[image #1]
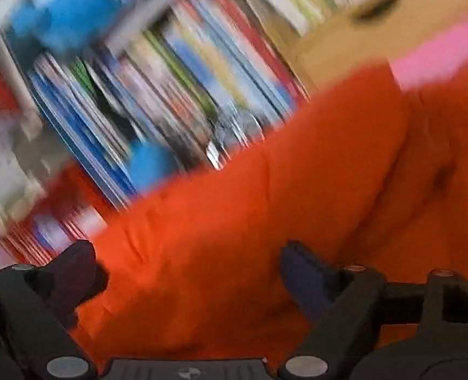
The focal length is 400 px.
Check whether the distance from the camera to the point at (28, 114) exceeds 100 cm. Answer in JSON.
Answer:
{"result": false}
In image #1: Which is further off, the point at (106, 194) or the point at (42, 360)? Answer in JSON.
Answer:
{"result": "point at (106, 194)"}
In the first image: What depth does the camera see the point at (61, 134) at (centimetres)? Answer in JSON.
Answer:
{"result_cm": 58.4}
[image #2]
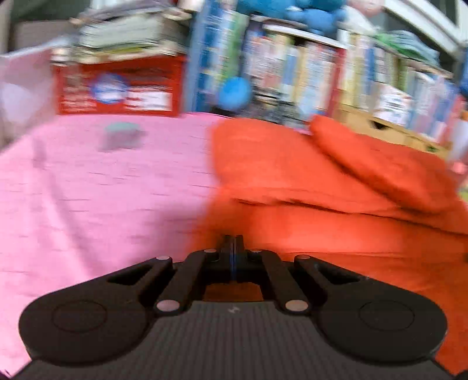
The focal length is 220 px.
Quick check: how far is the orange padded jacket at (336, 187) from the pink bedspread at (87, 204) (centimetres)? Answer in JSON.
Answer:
{"result_cm": 23.8}
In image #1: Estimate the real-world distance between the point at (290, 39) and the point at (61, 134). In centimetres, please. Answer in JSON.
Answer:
{"result_cm": 36.6}
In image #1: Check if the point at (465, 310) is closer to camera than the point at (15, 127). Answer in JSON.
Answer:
{"result": true}
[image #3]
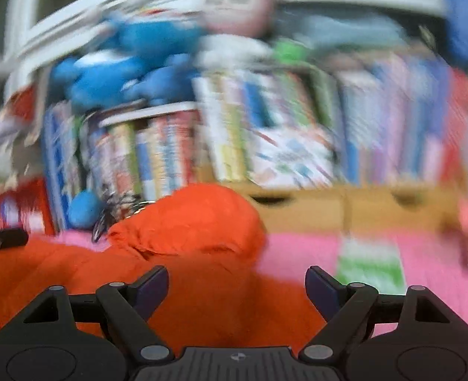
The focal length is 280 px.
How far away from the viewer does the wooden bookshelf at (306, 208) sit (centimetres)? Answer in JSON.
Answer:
{"result_cm": 43.6}
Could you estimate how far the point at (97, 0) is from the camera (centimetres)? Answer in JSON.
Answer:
{"result_cm": 57.7}
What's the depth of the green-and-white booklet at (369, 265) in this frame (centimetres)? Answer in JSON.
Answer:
{"result_cm": 32.7}
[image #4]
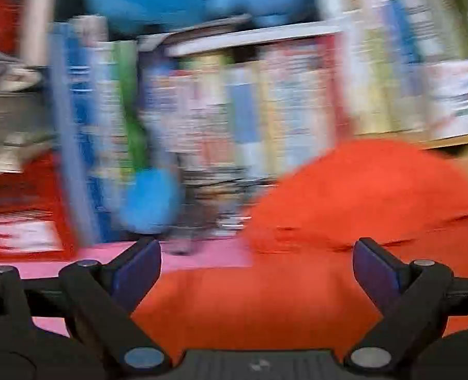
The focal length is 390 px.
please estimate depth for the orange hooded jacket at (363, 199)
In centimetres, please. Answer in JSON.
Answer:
{"result_cm": 38.6}
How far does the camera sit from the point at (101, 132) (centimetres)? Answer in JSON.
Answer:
{"result_cm": 43.4}
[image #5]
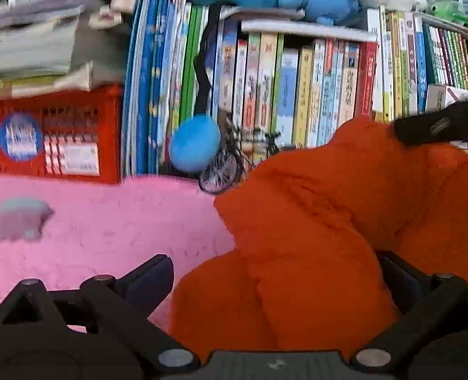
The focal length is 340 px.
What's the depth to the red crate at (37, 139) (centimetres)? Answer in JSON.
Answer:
{"result_cm": 44.7}
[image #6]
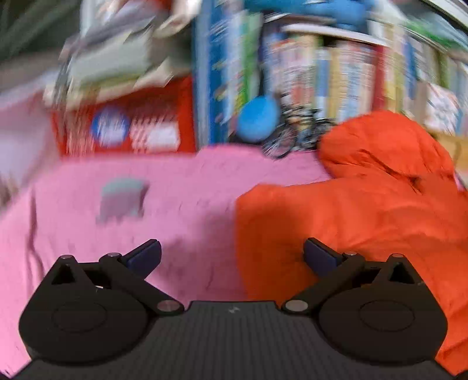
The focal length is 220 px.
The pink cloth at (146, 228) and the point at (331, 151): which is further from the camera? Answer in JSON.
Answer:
{"result": "point at (331, 151)"}
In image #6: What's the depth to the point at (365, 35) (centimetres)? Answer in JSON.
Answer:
{"result_cm": 26.9}
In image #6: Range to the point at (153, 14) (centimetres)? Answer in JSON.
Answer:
{"result_cm": 24.8}
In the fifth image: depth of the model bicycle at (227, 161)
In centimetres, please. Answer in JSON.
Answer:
{"result_cm": 44.8}
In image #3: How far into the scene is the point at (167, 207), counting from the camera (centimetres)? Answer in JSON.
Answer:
{"result_cm": 45.2}
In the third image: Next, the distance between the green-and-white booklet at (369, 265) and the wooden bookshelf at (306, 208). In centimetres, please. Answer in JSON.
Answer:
{"result_cm": 14.3}
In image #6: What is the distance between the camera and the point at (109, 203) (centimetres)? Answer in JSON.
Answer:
{"result_cm": 24.4}
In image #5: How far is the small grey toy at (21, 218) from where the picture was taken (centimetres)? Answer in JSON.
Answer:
{"result_cm": 29.8}
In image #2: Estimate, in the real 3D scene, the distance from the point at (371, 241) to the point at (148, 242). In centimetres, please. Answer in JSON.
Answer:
{"result_cm": 19.1}
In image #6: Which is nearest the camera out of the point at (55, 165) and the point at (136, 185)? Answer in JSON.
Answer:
{"result": "point at (136, 185)"}
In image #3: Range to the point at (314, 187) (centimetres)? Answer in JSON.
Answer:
{"result_cm": 42.8}
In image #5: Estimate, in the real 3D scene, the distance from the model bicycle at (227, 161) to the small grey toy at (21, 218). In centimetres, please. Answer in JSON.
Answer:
{"result_cm": 27.0}
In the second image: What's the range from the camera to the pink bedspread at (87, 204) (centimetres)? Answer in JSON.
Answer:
{"result_cm": 18.3}
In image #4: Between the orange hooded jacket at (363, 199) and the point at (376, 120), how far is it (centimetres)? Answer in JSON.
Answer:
{"result_cm": 15.5}
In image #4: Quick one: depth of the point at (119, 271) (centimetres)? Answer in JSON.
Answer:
{"result_cm": 11.5}
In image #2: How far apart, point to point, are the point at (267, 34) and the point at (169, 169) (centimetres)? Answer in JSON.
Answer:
{"result_cm": 37.6}
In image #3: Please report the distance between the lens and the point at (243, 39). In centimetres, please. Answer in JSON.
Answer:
{"result_cm": 50.4}
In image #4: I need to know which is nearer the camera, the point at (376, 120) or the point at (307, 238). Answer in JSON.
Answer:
{"result": "point at (307, 238)"}
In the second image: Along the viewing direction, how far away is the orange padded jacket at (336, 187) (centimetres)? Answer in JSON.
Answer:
{"result_cm": 18.1}
